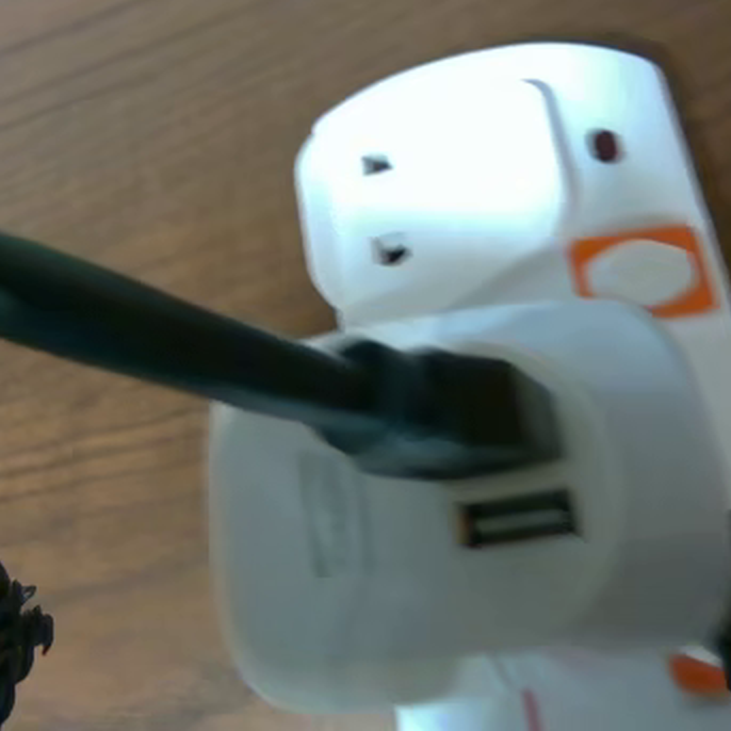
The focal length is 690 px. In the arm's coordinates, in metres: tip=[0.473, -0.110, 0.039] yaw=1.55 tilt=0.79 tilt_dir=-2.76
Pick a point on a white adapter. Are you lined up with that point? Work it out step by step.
White adapter: at (408, 529)
Going straight down, the gripper lands at: (337, 597)
Offset right in the picture ≈ 0.014 m
Offset up in the picture ≈ 0.008 m
Picture right, in the arm's axes = (cos(yaw), sin(yaw)) = (cos(1.55), sin(1.55)) = (0.021, 1.000)
Picture up, in the arm's axes = (-sin(yaw), cos(yaw)) = (-1.000, 0.021)
Move = offset right · picture right + offset up · picture up = 0.014 · (0.021, 1.000) + 0.008 · (-1.000, 0.021) = (-0.008, 0.014) m
Target = tip + move = (0.473, -0.110) + (-0.008, 0.014) = (0.465, -0.096) m
Distance to move = √((-0.008)² + 0.014²) = 0.016 m
Lined up (within 0.02 m)? 0.016 < 0.02, so yes
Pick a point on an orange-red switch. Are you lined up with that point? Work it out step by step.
Orange-red switch: at (642, 267)
Going straight down, the gripper lands at: (337, 597)
Offset right in the picture ≈ 0.045 m
Offset up in the picture ≈ 0.050 m
Picture right, in the arm's axes = (cos(yaw), sin(yaw)) = (cos(1.55), sin(1.55)) = (0.021, 1.000)
Picture up, in the arm's axes = (-sin(yaw), cos(yaw)) = (-1.000, 0.021)
Move = offset right · picture right + offset up · picture up = 0.045 · (0.021, 1.000) + 0.050 · (-1.000, 0.021) = (-0.049, 0.046) m
Target = tip + move = (0.473, -0.110) + (-0.049, 0.046) = (0.424, -0.064) m
Distance to move = √((-0.049)² + 0.046²) = 0.067 m
Lined up (within 0.02 m)? 0.067 ≥ 0.02, so no
